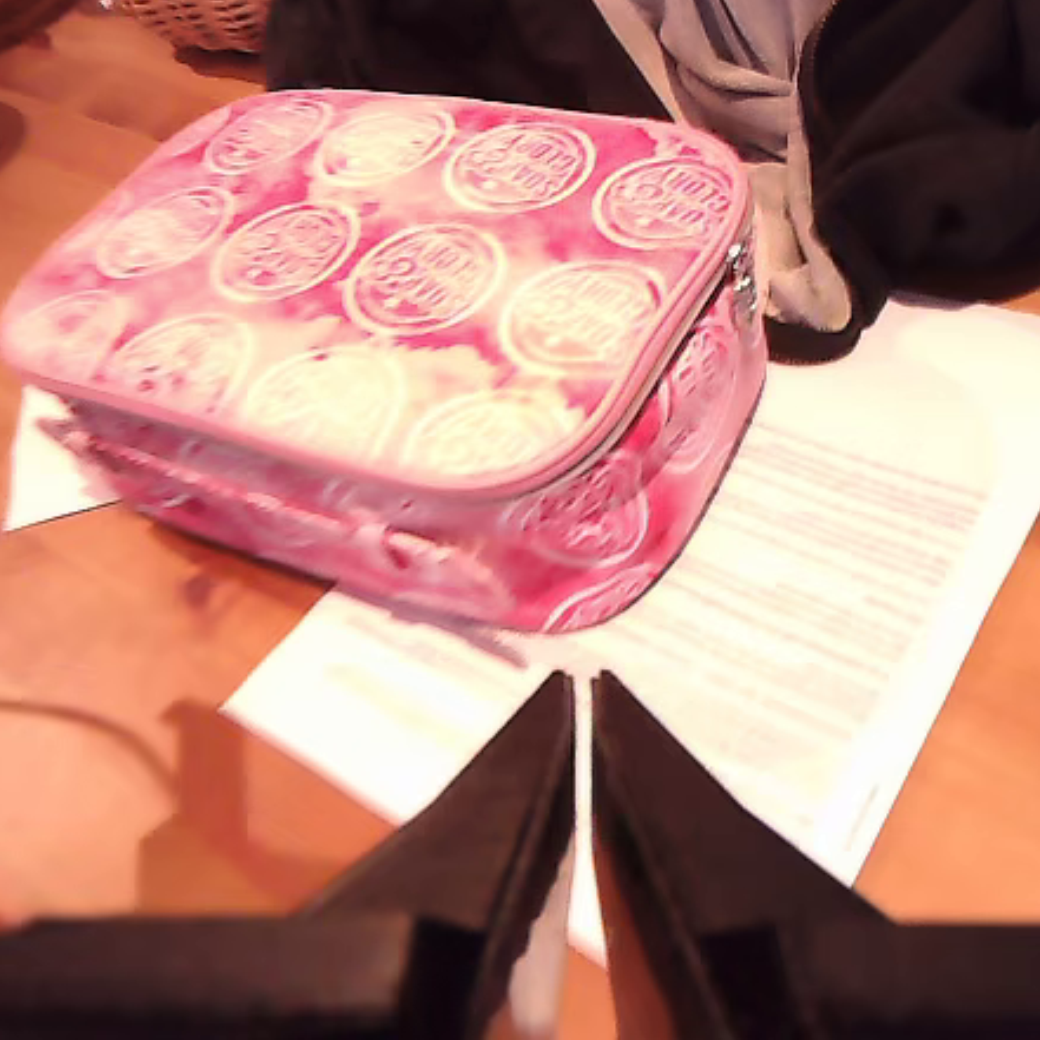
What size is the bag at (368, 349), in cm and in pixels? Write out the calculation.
Actual size ≈ 28.7 cm
Endpoints: (5, 307), (757, 394)
Size in the image = √((757 − 5)² + (394 − 307)²) = 757 px
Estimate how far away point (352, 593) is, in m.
0.398
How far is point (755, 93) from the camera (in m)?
0.497
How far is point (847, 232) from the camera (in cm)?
43.8
